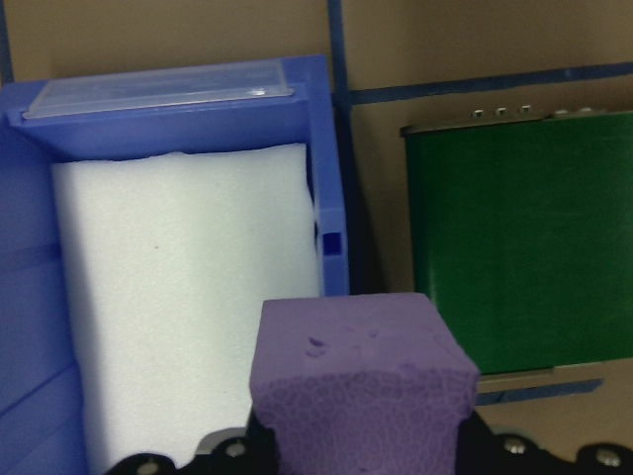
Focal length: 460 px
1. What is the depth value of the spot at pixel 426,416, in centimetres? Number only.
12
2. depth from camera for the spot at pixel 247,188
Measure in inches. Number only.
12
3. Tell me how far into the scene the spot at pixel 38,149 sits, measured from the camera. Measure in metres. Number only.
0.29
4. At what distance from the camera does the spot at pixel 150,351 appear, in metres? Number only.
0.32
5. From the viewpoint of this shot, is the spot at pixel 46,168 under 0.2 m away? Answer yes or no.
No.
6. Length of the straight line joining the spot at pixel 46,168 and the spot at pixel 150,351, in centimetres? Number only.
14
